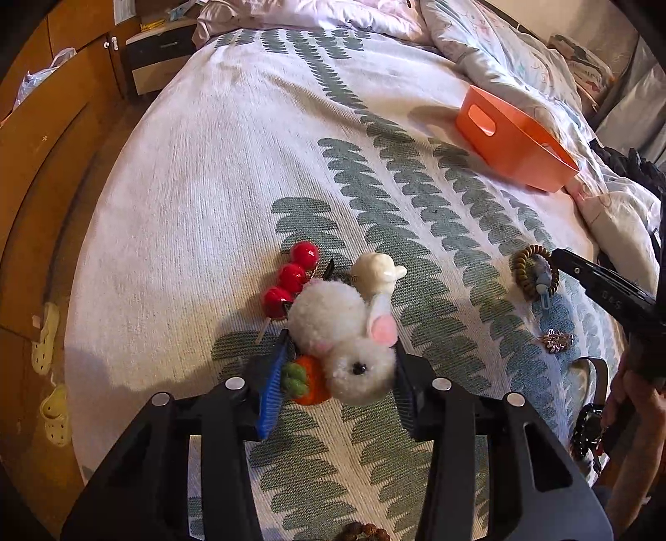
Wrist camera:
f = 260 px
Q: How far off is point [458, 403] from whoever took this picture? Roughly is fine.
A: Maybe 6 cm.
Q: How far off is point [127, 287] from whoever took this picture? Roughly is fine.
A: Maybe 14 cm.
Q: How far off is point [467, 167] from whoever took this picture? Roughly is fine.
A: Maybe 26 cm.
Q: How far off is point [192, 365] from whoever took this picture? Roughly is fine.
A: Maybe 13 cm.
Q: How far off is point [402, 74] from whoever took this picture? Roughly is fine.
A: Maybe 38 cm.
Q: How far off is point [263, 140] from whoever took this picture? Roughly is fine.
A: Maybe 22 cm.
